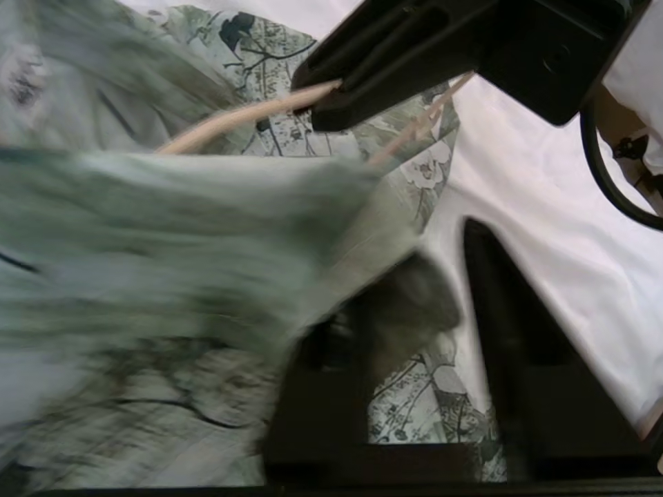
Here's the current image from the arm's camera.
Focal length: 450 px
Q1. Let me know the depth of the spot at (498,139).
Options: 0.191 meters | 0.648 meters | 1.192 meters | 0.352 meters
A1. 0.352 meters

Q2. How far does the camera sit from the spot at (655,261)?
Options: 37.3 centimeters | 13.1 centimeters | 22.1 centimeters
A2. 37.3 centimeters

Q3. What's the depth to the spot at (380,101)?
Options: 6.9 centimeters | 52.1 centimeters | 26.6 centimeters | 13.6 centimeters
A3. 13.6 centimeters

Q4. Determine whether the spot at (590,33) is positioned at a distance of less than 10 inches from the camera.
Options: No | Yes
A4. Yes

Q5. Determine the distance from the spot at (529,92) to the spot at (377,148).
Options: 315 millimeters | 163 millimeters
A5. 163 millimeters

